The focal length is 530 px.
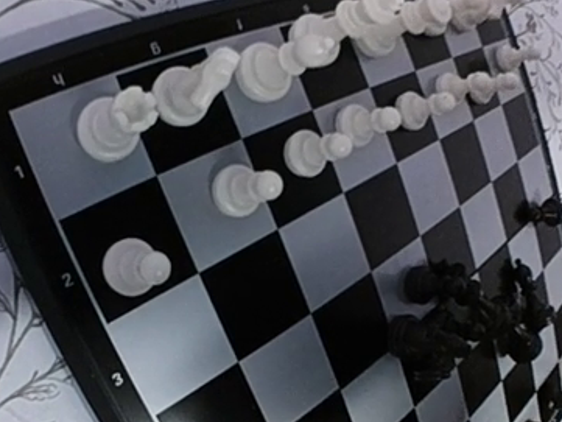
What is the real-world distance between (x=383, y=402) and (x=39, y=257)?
0.457 ft

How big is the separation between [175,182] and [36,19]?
0.069m

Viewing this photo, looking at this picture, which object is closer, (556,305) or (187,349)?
(187,349)

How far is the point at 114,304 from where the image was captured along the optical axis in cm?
14.0

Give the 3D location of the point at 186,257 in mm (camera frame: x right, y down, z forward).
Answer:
(-28, 14, 153)

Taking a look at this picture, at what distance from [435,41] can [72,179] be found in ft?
0.562

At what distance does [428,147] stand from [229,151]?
3.80 inches

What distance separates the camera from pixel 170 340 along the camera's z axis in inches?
5.87

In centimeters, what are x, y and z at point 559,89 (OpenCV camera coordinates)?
(20.0, -8.9, 34.1)

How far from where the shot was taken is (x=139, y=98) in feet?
0.396

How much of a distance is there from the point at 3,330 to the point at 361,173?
0.439 feet

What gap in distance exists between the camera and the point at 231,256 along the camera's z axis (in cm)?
16.2

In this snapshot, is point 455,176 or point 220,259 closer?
point 220,259

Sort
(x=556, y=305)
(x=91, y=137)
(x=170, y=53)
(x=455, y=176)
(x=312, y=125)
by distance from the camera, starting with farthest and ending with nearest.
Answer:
(x=556, y=305)
(x=455, y=176)
(x=312, y=125)
(x=170, y=53)
(x=91, y=137)

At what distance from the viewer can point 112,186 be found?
142 mm

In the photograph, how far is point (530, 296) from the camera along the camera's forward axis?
25.0 cm

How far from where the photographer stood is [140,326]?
0.473 ft

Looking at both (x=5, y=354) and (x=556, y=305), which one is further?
(x=556, y=305)

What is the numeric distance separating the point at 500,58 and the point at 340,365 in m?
0.182

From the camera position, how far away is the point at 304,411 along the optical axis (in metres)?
0.175

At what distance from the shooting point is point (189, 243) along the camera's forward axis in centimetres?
15.5

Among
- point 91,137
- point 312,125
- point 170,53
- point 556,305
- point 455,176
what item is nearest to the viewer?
point 91,137

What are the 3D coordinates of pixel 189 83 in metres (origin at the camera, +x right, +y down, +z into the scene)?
(-0.025, -0.036, 0.144)
